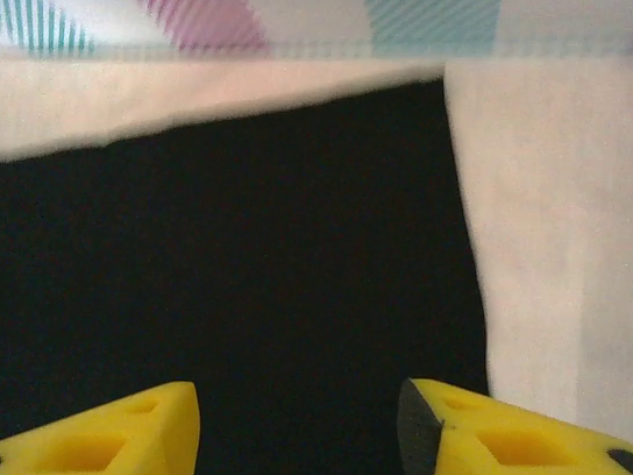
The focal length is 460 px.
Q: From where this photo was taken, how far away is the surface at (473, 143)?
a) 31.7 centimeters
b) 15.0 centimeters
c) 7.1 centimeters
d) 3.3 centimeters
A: a)
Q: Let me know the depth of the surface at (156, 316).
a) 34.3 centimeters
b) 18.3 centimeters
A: a)
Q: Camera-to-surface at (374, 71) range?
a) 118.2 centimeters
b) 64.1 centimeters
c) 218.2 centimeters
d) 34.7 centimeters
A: d)
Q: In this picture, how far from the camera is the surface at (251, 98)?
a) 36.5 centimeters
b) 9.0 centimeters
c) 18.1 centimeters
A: a)
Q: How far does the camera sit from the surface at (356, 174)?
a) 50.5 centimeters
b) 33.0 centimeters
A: b)
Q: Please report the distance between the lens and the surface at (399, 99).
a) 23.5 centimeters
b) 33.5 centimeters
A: b)
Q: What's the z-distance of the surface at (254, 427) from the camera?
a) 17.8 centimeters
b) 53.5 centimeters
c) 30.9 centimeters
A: c)
